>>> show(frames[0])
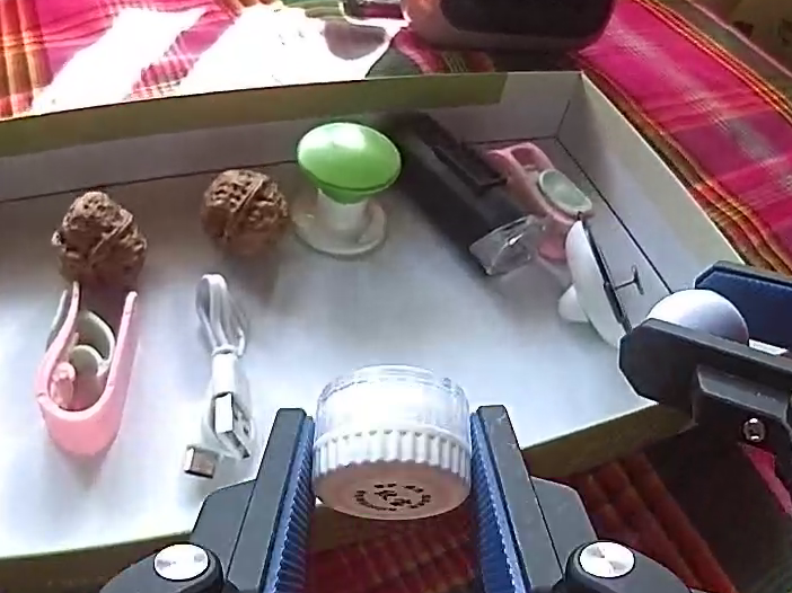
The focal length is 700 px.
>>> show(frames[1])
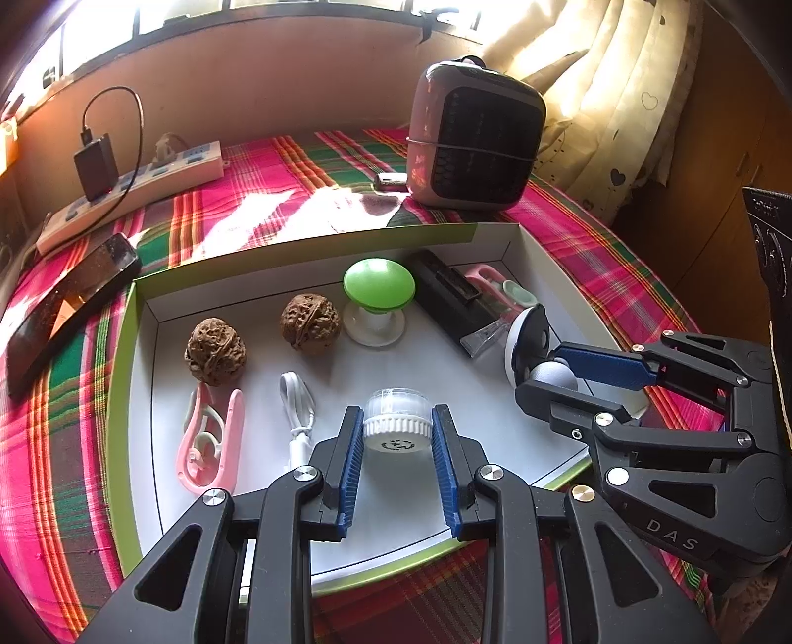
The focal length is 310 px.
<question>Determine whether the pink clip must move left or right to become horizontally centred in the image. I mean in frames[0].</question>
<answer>right</answer>
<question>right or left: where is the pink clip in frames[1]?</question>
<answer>left</answer>
